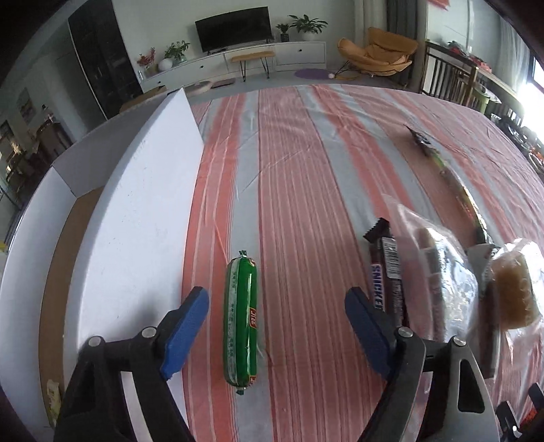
- Point (x=209, y=190) is further than the white cardboard box at pixel (x=136, y=218) by how much?
- 11.2 cm
- What's the spatial distance between the green sausage stick at pixel (x=240, y=323) and the white cardboard box at pixel (x=136, y=218)?
- 9.8 cm
- Quick sanity check: the green sausage stick at pixel (x=240, y=323) more than 20 cm out from the camera?
- no
- what's the real distance point (x=113, y=308) to point (x=240, y=363)
- 8.4 cm
- the depth at point (x=113, y=308)?
- 8.0 cm
- how far point (x=357, y=326) from point (x=209, y=190)
- 20.3 cm
- From where this photo was taken, how far away is point (x=188, y=401)?
- 11.4 cm
- Camera-wise, point (x=161, y=76) or point (x=357, y=326), which is closer?
- point (x=357, y=326)
